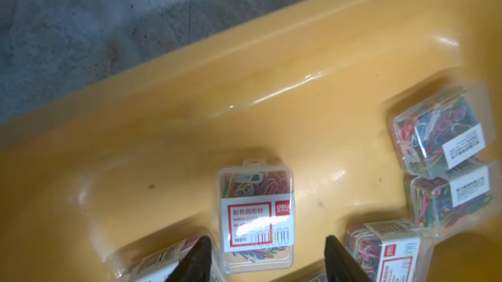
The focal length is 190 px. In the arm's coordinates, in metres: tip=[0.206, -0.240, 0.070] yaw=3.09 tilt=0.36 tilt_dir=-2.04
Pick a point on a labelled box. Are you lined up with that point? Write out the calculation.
Labelled box: pixel (256, 194)
Spot straight below the gripper: (261, 213)
Offset right in the picture ≈ -0.003 m
Offset up in the picture ≈ 0.011 m
Picture right, in the arm's axes = (cos(yaw), sin(yaw)) = (cos(3.09), sin(3.09)) = (-0.999, 0.052)
Picture up, in the arm's axes = (-sin(yaw), cos(yaw)) = (-0.052, -0.999)
Move = offset right × picture right + offset up × picture up = -0.003 × (-0.999, 0.052) + 0.011 × (-0.052, -0.999) = (0.002, -0.011) m
Goal = tip + move = (0.206, -0.240) + (0.002, -0.011) = (0.208, -0.251) m
Distance to move = √(0.002² + (-0.011)²) = 0.011 m
Lined up (within 0.02 m)? 0.011 < 0.02, so yes
